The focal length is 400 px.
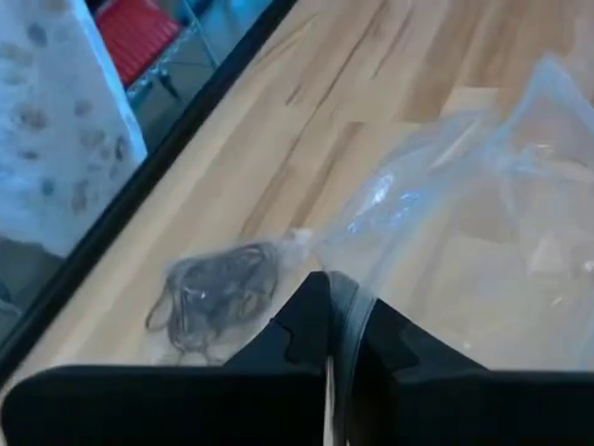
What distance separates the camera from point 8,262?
1240 mm

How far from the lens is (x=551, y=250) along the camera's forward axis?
272 mm

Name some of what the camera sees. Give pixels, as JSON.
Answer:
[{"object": "clear plastic bag", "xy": [504, 236]}]

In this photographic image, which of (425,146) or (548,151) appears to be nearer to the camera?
(548,151)

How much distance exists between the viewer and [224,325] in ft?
0.998

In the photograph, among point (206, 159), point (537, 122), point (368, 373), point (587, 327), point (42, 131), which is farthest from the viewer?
point (42, 131)

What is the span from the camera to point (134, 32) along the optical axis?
4.803 feet

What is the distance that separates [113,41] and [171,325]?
1.425 metres

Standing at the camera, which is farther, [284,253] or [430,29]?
[430,29]

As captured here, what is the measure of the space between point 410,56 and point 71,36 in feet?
3.500

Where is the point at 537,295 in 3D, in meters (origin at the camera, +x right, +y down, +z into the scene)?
(0.153, 0.046, 0.258)

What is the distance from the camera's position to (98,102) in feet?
4.085

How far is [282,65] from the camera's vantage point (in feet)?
1.701

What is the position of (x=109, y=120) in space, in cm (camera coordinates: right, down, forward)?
(-61.5, -33.4, 129.0)

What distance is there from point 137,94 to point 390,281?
146.5cm

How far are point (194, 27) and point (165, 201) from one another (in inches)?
57.87

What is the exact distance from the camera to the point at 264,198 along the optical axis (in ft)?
1.273

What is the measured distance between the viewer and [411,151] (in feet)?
1.171
